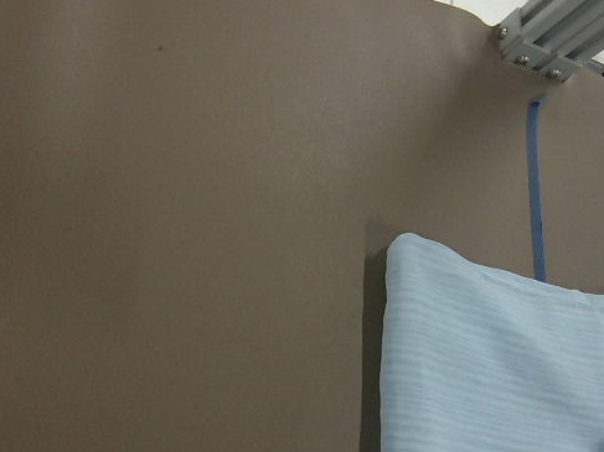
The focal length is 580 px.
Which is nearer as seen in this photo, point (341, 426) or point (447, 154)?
point (341, 426)

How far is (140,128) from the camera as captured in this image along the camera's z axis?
316 millimetres

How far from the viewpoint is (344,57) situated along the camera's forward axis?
39.1 centimetres

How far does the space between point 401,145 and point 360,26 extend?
0.298ft

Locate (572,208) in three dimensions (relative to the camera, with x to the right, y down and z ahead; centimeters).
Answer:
(20.2, -1.3, 43.3)

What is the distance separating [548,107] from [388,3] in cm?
15.2

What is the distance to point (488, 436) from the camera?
332 mm

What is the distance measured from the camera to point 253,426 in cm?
28.7

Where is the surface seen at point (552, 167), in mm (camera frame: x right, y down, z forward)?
(189, -44, 438)

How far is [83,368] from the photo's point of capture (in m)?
0.265

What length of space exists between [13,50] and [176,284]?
0.148 metres

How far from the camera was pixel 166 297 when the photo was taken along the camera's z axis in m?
0.291

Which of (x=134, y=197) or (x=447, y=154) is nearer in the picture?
(x=134, y=197)

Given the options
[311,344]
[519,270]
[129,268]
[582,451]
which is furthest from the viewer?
[519,270]

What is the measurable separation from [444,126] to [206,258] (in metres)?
0.201

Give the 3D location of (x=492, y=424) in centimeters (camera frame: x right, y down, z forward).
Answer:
(11.3, 11.7, 33.6)

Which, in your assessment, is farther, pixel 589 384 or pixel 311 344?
pixel 589 384

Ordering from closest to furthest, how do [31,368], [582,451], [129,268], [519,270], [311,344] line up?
[31,368], [129,268], [311,344], [582,451], [519,270]

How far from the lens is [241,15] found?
0.369m

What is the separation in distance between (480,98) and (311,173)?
16.2cm

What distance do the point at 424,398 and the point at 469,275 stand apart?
8.3 cm

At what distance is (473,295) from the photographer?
1.150ft

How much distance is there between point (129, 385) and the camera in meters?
0.270
